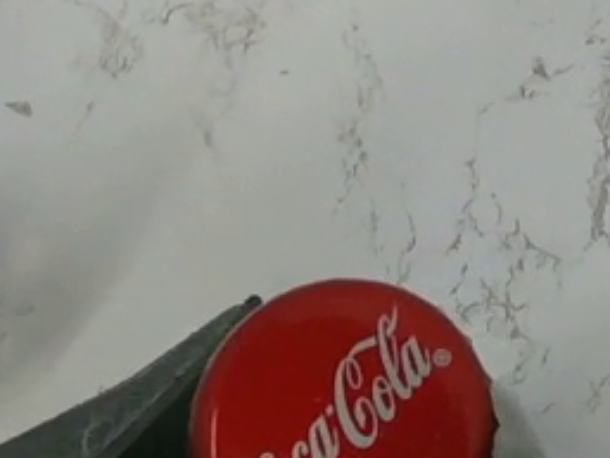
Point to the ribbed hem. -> There isn't a ribbed hem in this view.
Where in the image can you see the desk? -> <307, 34>
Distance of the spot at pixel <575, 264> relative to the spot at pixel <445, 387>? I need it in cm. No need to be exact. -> I get 27 centimetres.
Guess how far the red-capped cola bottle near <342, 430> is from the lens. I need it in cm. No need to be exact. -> 8 centimetres or so.
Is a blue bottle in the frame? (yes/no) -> no
